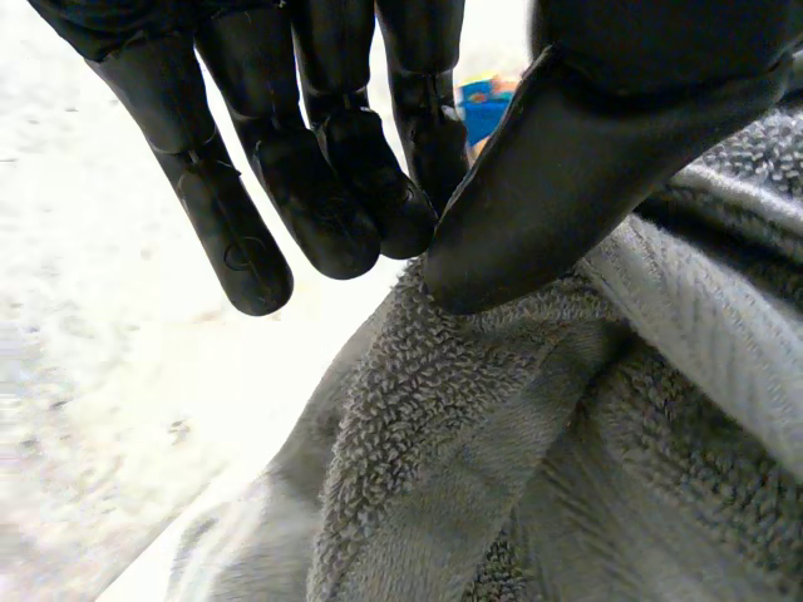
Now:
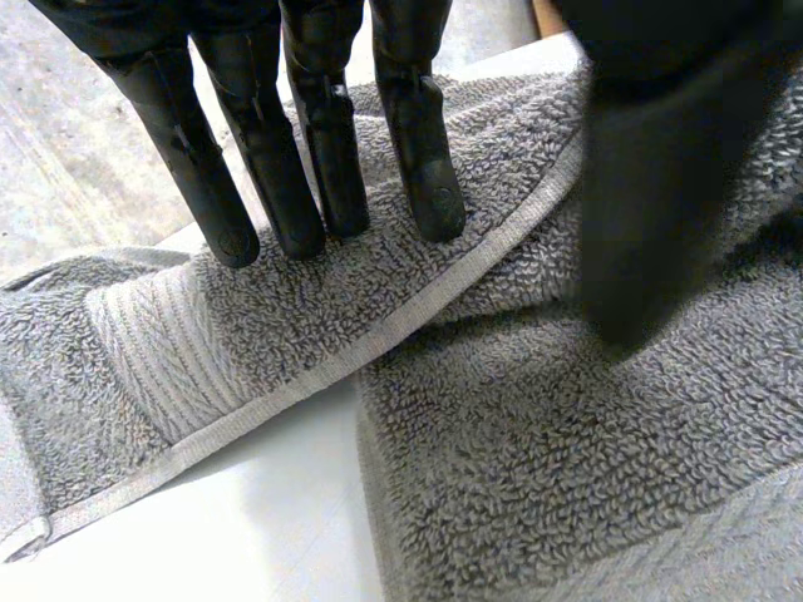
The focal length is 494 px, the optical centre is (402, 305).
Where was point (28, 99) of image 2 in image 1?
out of view
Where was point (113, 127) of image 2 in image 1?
[21, 468]
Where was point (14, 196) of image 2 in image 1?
out of view
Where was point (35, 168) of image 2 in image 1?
out of view
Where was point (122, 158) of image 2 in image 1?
[32, 507]
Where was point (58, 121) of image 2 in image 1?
out of view
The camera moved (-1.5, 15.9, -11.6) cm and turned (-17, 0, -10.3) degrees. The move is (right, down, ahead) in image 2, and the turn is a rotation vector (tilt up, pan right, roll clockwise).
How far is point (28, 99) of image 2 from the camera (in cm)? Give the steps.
In image 1: out of view, so can't triangulate
Depth by eye ≈ 51.2 cm
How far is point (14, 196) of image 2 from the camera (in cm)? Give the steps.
In image 1: out of view, so can't triangulate
Depth by eye ≈ 50.5 cm
